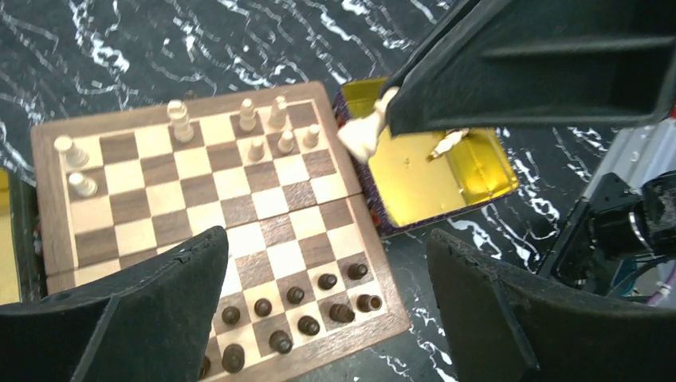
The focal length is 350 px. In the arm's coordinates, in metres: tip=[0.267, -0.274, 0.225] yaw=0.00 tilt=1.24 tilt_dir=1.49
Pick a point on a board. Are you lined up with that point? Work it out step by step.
Board: at (179, 189)
Going straight down, the gripper lands at: (279, 280)
Gap right in the image ≈ -0.099 m
Gap up in the image ≈ 0.081 m
Image right, in the arm's axes = (cos(yaw), sin(yaw)) = (cos(0.00), sin(0.00)) = (1.000, 0.000)
Image up, in the arm's axes = (-sin(yaw), cos(yaw)) = (0.000, 1.000)
Move = gap right × image right + gap up × image up = -0.099 × (1.000, 0.000) + 0.081 × (0.000, 1.000) = (-0.099, 0.081) m
Goal = tip + move = (0.267, -0.274) + (-0.099, 0.081) = (0.168, -0.193) m
Length of the move = √((-0.099)² + 0.081²) = 0.128 m
Lined up (within 0.02 m)? 0.128 ≥ 0.02, so no
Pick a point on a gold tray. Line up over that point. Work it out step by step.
Gold tray: at (428, 190)
Going straight down, the gripper lands at: (279, 280)
Gap right in the image ≈ 0.171 m
Gap up in the image ≈ 0.111 m
Image right, in the arm's axes = (cos(yaw), sin(yaw)) = (cos(0.00), sin(0.00)) = (1.000, 0.000)
Image up, in the arm's axes = (-sin(yaw), cos(yaw)) = (0.000, 1.000)
Move = gap right × image right + gap up × image up = 0.171 × (1.000, 0.000) + 0.111 × (0.000, 1.000) = (0.171, 0.111) m
Goal = tip + move = (0.267, -0.274) + (0.171, 0.111) = (0.438, -0.163) m
Length of the move = √(0.171² + 0.111²) = 0.204 m
Lined up to begin with (within 0.02 m)? 0.204 ≥ 0.02, so no
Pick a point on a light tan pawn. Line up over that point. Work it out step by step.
Light tan pawn: at (76, 155)
Going straight down, the gripper lands at: (279, 280)
Gap right in the image ≈ -0.187 m
Gap up in the image ≈ 0.101 m
Image right, in the arm's axes = (cos(yaw), sin(yaw)) = (cos(0.00), sin(0.00)) = (1.000, 0.000)
Image up, in the arm's axes = (-sin(yaw), cos(yaw)) = (0.000, 1.000)
Move = gap right × image right + gap up × image up = -0.187 × (1.000, 0.000) + 0.101 × (0.000, 1.000) = (-0.187, 0.101) m
Goal = tip + move = (0.267, -0.274) + (-0.187, 0.101) = (0.080, -0.173) m
Length of the move = √((-0.187)² + 0.101²) = 0.213 m
Lined up to begin with (within 0.02 m)? 0.213 ≥ 0.02, so no
